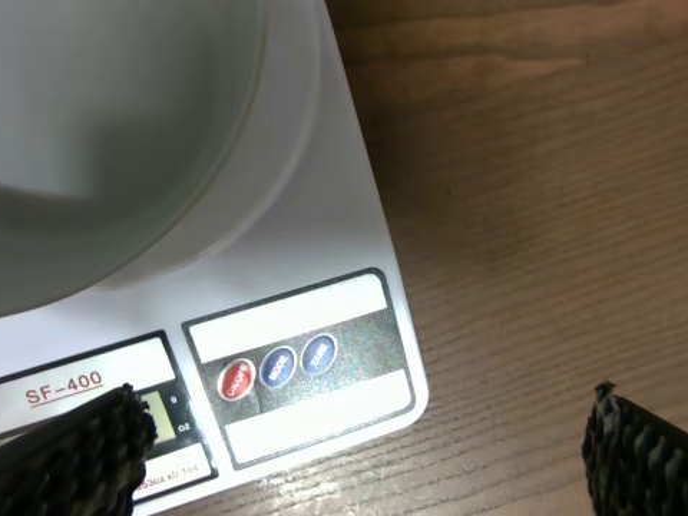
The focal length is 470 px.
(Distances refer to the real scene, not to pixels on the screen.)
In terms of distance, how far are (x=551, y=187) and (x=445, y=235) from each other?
0.161ft

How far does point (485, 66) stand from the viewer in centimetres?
18.0

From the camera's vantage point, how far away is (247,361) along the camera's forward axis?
0.516 ft

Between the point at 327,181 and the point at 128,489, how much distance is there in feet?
0.325

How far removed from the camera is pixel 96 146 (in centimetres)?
13.1

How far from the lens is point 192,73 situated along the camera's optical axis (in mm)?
131

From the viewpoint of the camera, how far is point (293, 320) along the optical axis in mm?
157

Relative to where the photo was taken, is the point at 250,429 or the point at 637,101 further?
the point at 637,101

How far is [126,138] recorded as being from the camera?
0.433 ft

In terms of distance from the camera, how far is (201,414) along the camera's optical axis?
158 mm

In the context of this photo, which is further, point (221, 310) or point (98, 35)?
point (221, 310)

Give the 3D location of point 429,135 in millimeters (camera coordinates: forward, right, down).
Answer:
(180, 33, -48)

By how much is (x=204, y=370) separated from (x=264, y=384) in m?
0.020

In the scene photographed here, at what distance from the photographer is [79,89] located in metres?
0.130

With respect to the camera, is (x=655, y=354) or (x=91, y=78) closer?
(x=91, y=78)

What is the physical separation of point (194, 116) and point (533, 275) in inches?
5.48

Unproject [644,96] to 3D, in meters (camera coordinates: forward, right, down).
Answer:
(0.187, 0.127, -0.068)

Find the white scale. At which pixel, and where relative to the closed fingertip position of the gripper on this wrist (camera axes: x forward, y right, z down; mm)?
(340,201), offset (59, -6, -52)
